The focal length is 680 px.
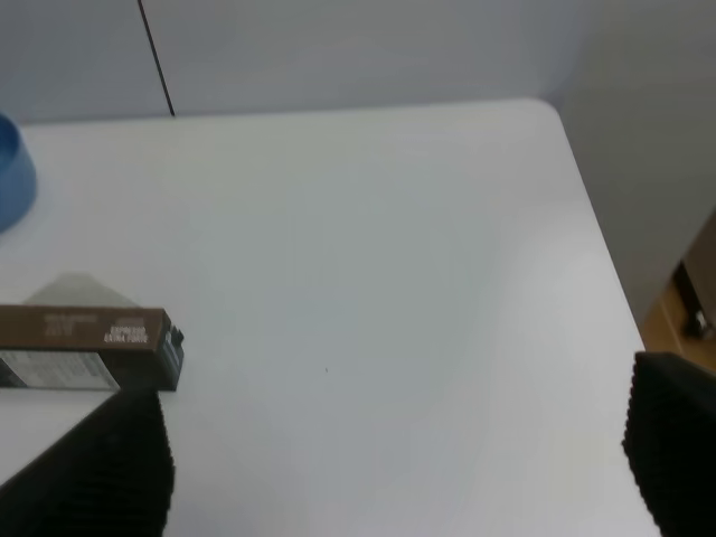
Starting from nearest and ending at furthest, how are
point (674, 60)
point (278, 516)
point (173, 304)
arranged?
point (278, 516) → point (173, 304) → point (674, 60)

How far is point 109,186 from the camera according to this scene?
2.092ft

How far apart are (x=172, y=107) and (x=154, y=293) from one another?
0.742 feet

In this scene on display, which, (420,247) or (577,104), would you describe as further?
(577,104)

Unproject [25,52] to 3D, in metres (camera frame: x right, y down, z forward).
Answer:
(-0.306, -0.198, 0.628)

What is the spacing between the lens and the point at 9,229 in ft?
1.974

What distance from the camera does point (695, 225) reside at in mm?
923

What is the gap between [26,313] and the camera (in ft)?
1.540

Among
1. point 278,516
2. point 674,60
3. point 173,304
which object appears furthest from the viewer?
point 674,60

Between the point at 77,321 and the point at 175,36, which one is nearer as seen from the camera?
the point at 77,321

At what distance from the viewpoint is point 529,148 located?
694 mm

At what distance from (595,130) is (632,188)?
0.406 feet

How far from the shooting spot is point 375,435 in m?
0.499

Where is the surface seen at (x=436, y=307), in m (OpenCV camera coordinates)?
(0.064, 0.032, 0.571)

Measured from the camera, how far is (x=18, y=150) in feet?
1.974

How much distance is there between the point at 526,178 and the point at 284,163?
9.31 inches

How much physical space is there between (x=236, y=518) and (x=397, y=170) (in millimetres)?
356

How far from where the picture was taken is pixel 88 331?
0.463m

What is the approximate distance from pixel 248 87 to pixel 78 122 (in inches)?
6.82

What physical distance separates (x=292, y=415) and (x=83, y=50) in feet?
1.284

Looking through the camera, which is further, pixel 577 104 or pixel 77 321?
pixel 577 104

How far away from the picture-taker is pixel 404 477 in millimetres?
481

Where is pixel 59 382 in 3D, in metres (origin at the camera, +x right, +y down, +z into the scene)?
(-0.216, 0.081, 0.494)
